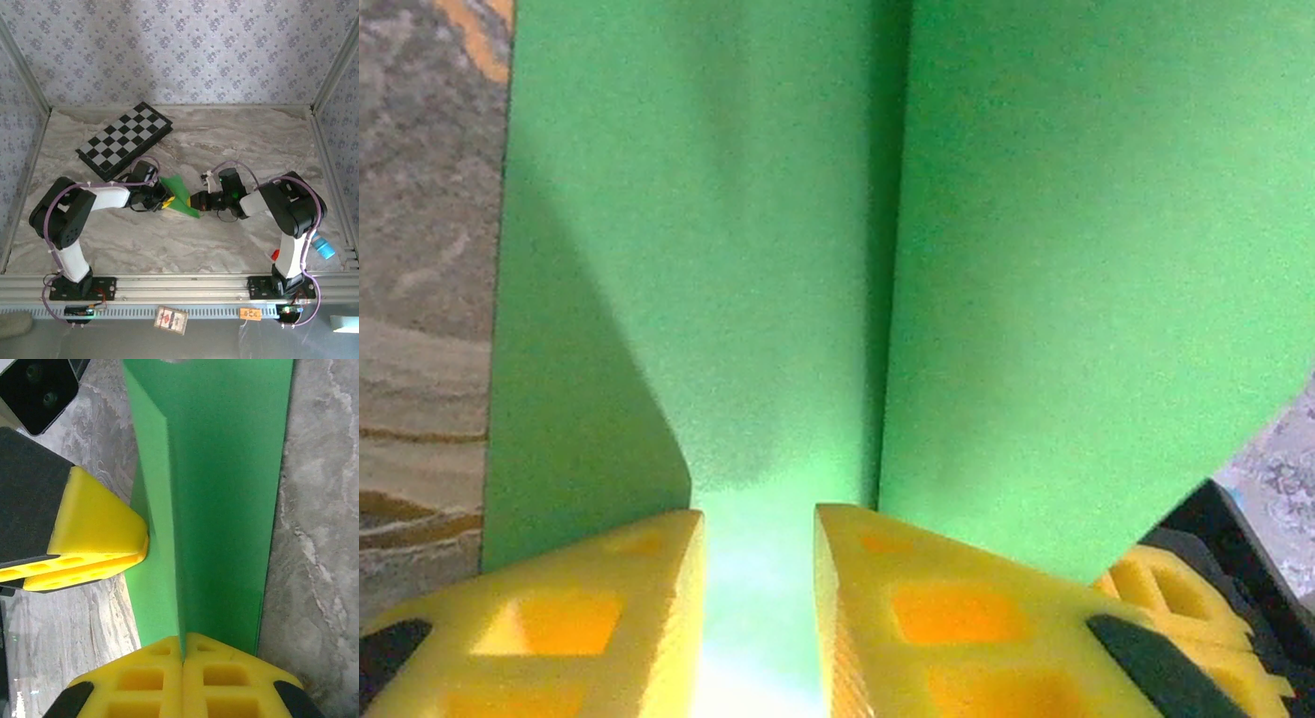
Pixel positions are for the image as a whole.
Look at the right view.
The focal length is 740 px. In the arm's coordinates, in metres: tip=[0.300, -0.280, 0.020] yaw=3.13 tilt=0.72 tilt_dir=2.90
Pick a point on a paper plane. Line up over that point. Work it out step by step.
Paper plane: at (752, 192)
Where the gripper would land: (744, 537)
Gap right in the image ~ 0.003 m
Gap up in the image ~ 0.047 m
Image right, in the arm's axes = (cos(yaw), sin(yaw)) = (cos(3.13), sin(3.13)) = (-1.000, 0.012)
Image up, in the arm's axes = (-sin(yaw), cos(yaw)) = (-0.012, -1.000)
Move = gap right * image right + gap up * image up = 0.003 * (-1.000, 0.012) + 0.047 * (-0.012, -1.000) = (-0.004, -0.047) m
Target = tip + move = (0.300, -0.280) + (-0.004, -0.047) = (0.296, -0.327) m
Distance to move = sqrt((-0.004)**2 + (-0.047)**2) = 0.047 m
Lined up to begin with (within 0.02 m)? 0.047 >= 0.02, so no
